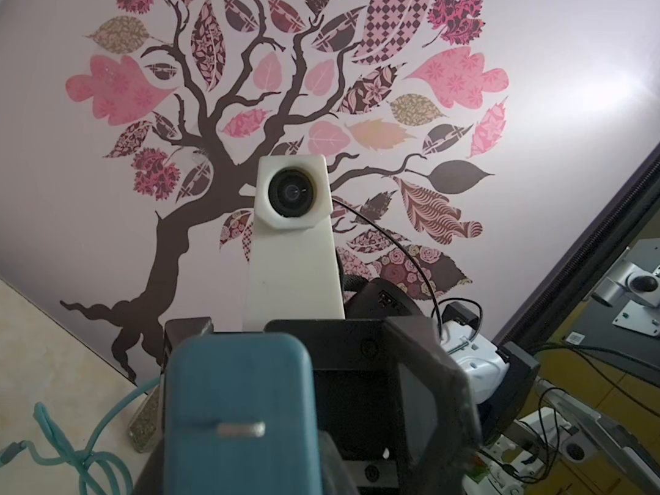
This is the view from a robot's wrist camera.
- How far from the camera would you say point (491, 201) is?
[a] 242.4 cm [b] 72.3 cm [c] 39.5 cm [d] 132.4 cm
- [b] 72.3 cm
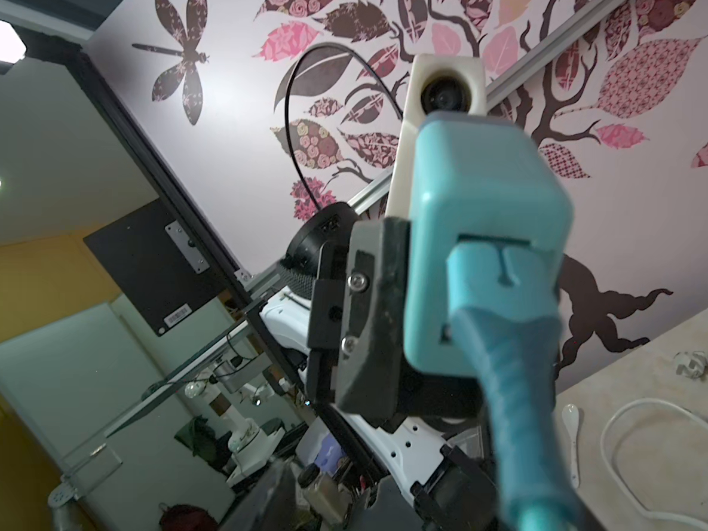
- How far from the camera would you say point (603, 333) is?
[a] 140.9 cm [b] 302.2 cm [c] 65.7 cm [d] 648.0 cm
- [c] 65.7 cm
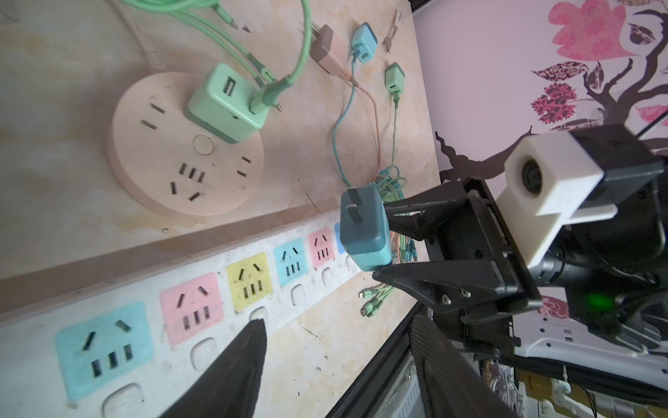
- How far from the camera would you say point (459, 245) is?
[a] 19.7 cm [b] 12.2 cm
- [a] 19.7 cm
